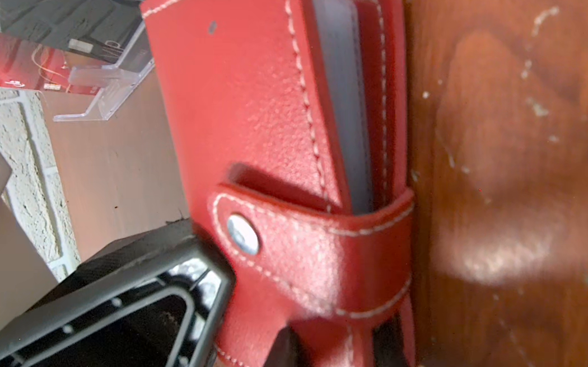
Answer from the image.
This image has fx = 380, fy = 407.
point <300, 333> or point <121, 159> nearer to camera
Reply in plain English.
Pretty sure it's point <300, 333>.
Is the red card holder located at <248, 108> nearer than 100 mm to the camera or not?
Yes.
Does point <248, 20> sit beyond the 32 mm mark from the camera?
Yes.
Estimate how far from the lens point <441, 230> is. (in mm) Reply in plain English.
About 81 mm.
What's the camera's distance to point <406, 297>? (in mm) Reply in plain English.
91 mm.
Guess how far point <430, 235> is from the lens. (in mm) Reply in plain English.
I'd say 83 mm.
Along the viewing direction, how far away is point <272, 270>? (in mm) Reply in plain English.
90 mm from the camera.
